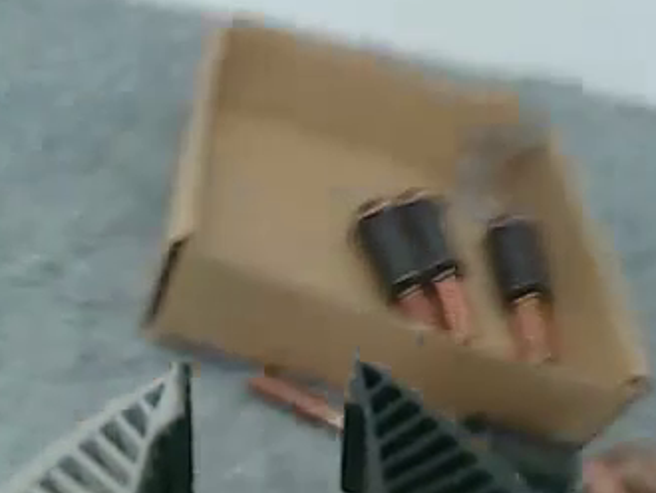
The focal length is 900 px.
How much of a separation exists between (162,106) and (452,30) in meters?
0.244

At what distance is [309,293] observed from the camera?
0.264 m

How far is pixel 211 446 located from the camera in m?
0.245

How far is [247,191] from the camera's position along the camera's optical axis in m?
0.366

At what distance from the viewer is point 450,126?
414 mm

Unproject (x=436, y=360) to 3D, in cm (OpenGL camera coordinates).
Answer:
(3.4, -3.6, -27.9)

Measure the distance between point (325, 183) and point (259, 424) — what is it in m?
0.155

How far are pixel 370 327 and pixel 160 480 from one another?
0.554 ft

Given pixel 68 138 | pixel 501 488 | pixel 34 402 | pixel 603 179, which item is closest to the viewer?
pixel 501 488

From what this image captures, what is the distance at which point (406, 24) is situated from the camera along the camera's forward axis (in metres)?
0.542

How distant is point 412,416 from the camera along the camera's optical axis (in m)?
0.113

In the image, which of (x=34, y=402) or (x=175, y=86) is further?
(x=175, y=86)

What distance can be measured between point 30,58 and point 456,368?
0.216m

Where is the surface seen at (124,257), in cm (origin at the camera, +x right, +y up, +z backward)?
(-6.8, -0.4, -29.4)

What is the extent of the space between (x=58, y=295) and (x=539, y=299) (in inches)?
7.19

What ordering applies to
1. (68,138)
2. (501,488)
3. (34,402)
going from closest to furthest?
(501,488) < (34,402) < (68,138)

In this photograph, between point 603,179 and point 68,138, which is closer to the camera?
point 68,138

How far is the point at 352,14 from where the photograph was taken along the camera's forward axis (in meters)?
0.531

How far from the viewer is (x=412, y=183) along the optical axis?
0.411 m

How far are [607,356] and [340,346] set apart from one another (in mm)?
98

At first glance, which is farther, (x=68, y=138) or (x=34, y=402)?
(x=68, y=138)

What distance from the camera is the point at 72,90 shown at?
1.176 ft

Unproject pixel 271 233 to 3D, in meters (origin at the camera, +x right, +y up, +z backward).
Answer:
(-0.022, 0.005, -0.352)
